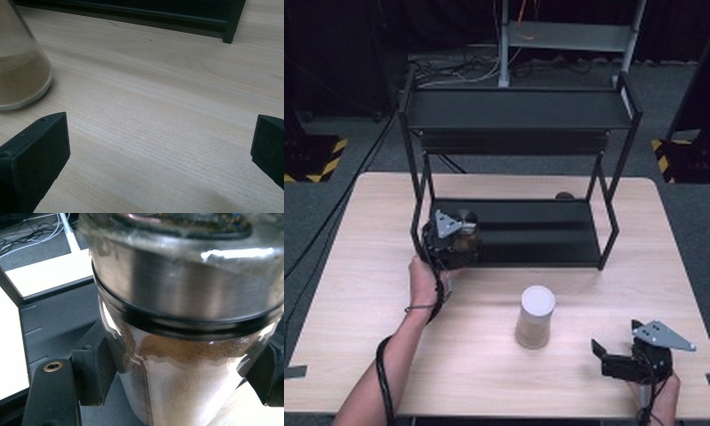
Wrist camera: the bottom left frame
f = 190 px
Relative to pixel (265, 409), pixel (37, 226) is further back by 6.2 ft.
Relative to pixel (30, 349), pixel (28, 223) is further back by 6.1 ft.
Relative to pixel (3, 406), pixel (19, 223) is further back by 6.2 ft.
